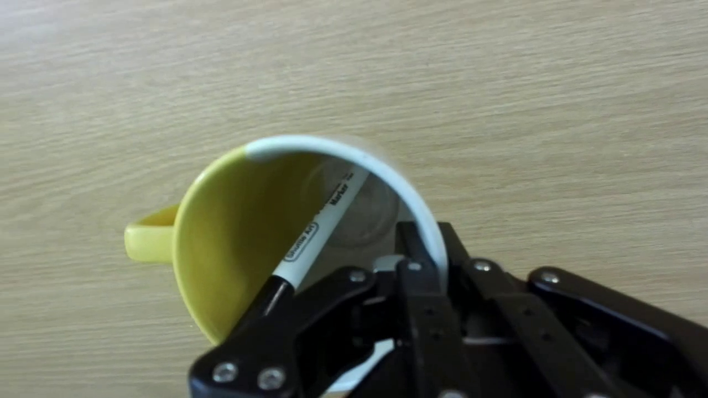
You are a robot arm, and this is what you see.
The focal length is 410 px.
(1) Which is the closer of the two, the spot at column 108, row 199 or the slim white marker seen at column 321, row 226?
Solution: That would be the slim white marker seen at column 321, row 226.
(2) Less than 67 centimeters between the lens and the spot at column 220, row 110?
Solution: Yes.
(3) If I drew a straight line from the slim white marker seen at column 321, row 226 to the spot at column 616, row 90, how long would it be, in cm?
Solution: It comes to 25.0 centimeters.
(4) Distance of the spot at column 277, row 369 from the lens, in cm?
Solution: I'd estimate 8.6 centimeters.
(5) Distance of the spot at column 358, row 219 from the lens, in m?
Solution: 0.255 meters or so.
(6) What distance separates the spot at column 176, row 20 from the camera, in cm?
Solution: Somewhere near 30.1 centimeters.
